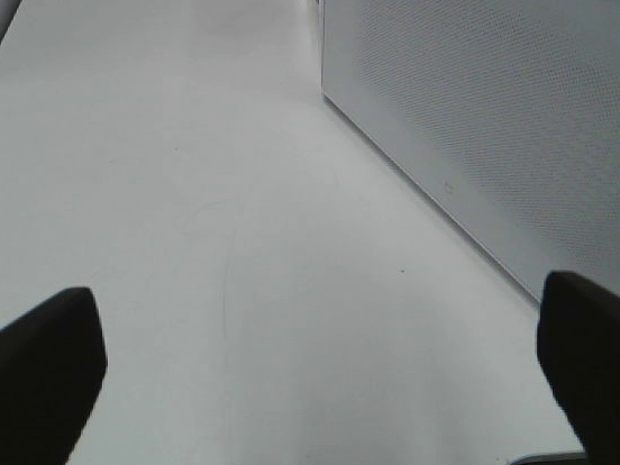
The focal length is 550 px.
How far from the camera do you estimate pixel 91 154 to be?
1.573ft

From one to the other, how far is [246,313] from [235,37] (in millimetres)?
338

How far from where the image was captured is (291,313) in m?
0.380

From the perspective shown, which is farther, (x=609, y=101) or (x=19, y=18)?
(x=19, y=18)

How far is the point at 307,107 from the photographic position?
517mm

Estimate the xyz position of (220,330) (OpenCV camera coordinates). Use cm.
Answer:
(-5.9, 6.5, 37.3)

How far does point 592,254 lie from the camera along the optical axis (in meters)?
0.319

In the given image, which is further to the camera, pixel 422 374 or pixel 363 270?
pixel 363 270

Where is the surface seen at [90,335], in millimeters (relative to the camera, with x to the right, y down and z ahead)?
(-45, 21, 117)

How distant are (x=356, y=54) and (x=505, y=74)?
157mm

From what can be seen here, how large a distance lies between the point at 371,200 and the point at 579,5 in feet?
0.710

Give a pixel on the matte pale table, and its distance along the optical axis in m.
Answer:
[191, 183], 0.457 m

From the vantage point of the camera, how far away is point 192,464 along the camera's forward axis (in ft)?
1.055

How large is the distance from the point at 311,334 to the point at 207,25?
0.392 m

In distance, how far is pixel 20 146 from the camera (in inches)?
19.13

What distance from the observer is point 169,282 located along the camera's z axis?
397mm

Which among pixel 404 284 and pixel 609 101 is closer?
pixel 609 101

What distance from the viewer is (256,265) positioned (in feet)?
1.330
